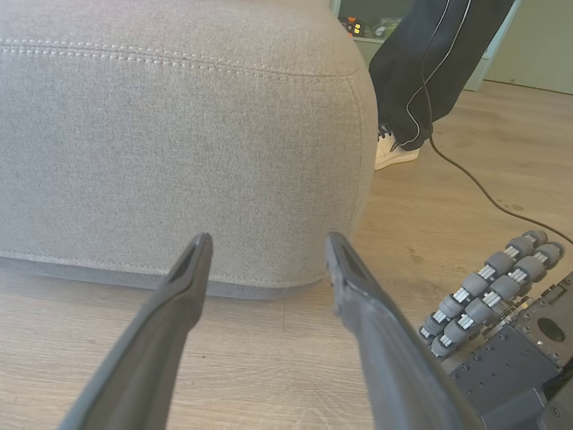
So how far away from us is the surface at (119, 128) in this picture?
219 millimetres
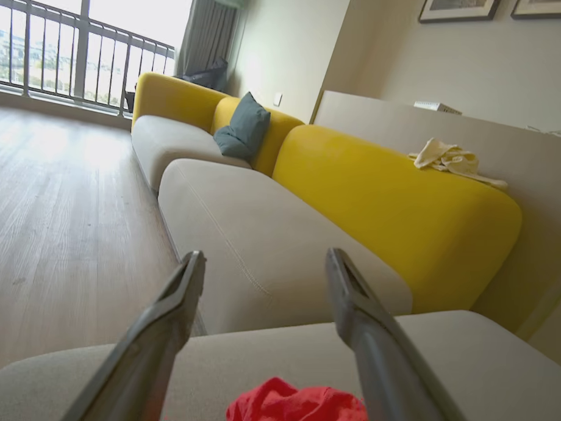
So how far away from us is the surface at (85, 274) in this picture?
928 millimetres
